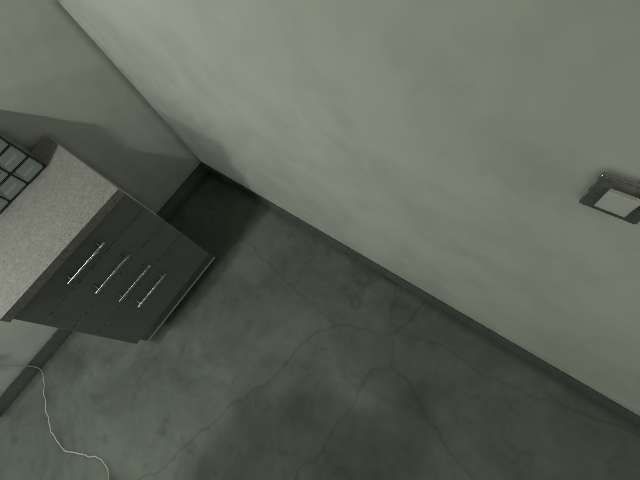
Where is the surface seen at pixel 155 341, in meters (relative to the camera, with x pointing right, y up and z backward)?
(-0.936, -0.578, -2.043)

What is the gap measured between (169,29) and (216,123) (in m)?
0.482

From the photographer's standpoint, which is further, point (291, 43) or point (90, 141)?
point (90, 141)

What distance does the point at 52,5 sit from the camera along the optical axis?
4.656ft

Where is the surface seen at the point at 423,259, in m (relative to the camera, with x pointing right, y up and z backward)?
(0.388, -0.073, -1.345)

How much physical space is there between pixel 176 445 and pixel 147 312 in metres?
0.674

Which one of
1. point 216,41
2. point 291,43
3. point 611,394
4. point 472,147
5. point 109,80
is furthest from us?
point 109,80

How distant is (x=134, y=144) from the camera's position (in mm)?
1959

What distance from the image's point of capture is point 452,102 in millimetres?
608

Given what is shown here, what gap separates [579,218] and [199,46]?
1.016 m

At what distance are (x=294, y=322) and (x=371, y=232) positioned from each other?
0.727 metres

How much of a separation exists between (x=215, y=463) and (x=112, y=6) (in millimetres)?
1900

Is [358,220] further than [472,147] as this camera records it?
Yes

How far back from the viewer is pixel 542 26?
0.423 m

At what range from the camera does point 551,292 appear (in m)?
0.953

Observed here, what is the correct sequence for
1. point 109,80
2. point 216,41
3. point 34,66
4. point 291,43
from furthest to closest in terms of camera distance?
point 109,80 → point 34,66 → point 216,41 → point 291,43

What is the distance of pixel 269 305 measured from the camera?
6.448 feet

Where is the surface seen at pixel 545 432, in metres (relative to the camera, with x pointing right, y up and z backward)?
(0.916, -0.782, -1.459)

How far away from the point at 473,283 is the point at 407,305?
586 millimetres

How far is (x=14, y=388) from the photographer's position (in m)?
2.068

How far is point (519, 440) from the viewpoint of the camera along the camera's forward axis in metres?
1.468

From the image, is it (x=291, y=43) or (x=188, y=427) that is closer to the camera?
(x=291, y=43)

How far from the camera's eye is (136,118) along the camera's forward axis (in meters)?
1.900
